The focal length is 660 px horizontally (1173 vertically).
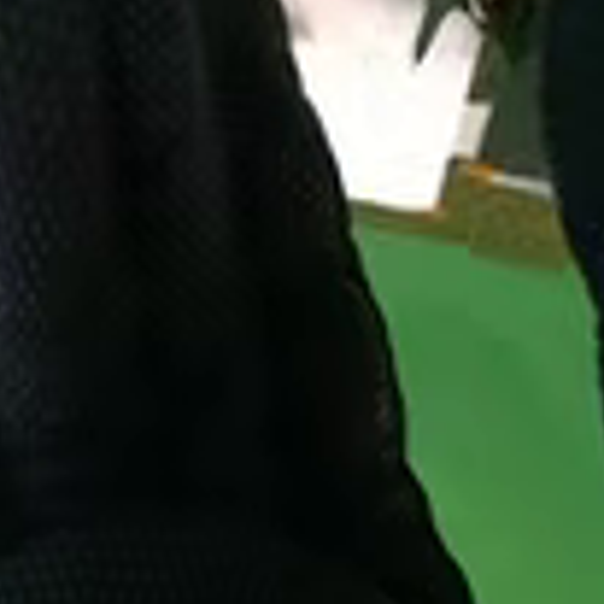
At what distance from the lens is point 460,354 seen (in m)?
1.243

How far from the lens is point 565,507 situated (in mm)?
1226

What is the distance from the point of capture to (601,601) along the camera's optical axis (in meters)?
1.219

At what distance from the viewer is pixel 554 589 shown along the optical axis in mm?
1223

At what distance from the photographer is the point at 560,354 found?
1.233 meters

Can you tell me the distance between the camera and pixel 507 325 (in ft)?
4.068

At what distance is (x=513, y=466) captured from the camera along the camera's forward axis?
48.51 inches

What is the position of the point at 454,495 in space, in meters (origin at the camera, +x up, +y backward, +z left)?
(-0.190, -1.234, -0.260)

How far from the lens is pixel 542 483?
48.40 inches

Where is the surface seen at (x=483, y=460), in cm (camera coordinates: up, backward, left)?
(-15.4, -123.5, -31.0)

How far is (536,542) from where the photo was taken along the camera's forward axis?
48.27 inches
